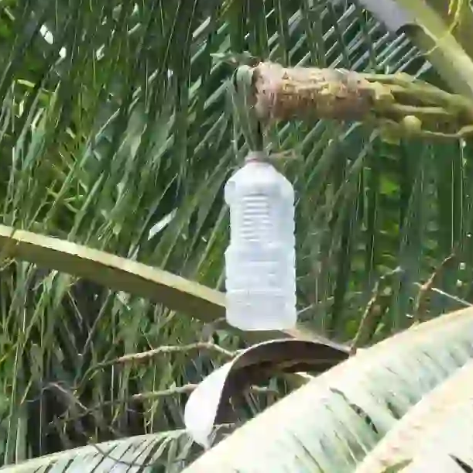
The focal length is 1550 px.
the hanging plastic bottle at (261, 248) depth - 2.53 m
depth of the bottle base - 2.51 m
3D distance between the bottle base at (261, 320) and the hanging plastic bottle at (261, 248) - 0.12 m
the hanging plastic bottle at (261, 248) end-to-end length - 0.29 m
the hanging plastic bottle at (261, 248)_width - 0.11 m
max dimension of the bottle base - 0.11 m
